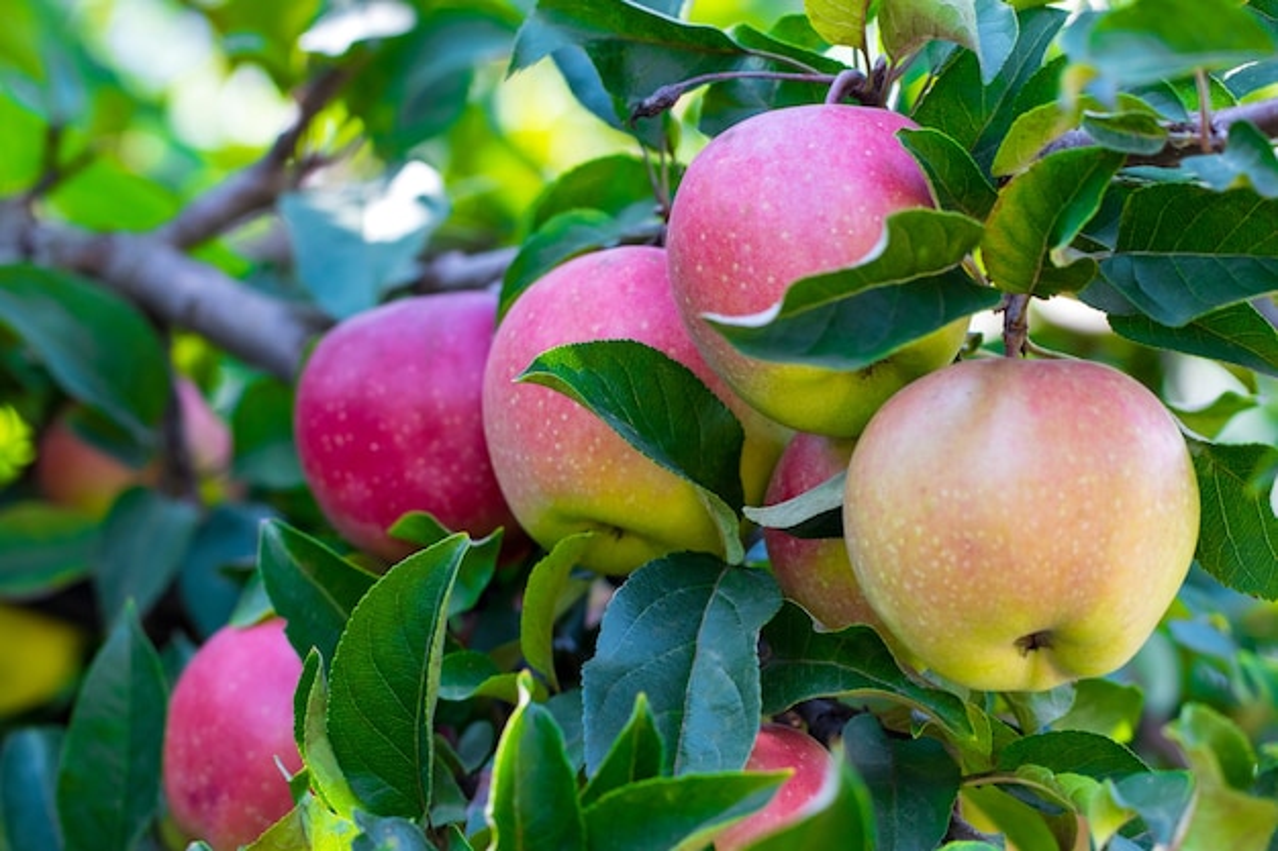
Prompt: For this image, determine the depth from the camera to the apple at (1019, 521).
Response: Its depth is about 452 mm.

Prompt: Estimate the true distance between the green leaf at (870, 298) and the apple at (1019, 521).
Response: It's about 55 mm.

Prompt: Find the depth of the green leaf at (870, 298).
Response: The depth is 460 mm.

